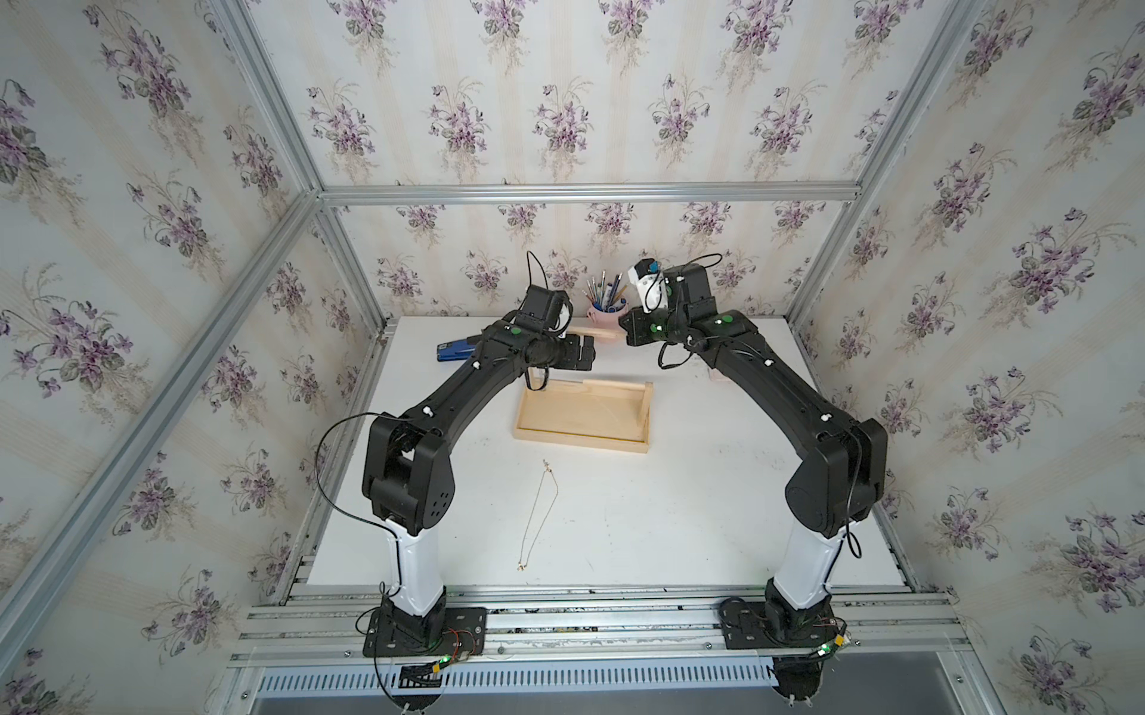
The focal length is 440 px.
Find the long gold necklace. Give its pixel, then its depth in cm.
(529, 524), 86.7 cm
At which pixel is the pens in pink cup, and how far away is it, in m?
(603, 295), 1.138 m
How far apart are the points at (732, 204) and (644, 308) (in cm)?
46.4
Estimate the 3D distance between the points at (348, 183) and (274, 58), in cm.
23.3
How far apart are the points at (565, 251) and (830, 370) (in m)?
0.75
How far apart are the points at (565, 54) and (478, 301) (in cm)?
62.7
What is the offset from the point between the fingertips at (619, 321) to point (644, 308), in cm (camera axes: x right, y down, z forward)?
3.3, -1.2, -10.9
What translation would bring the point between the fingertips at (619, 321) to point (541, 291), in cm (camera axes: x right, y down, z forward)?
-14.0, -3.2, -16.6
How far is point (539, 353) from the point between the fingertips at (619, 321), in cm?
25.0
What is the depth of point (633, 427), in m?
1.02
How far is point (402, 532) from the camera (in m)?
0.54
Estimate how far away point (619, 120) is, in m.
0.89
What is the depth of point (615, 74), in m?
0.82
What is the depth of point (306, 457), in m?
0.95
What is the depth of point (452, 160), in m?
0.93
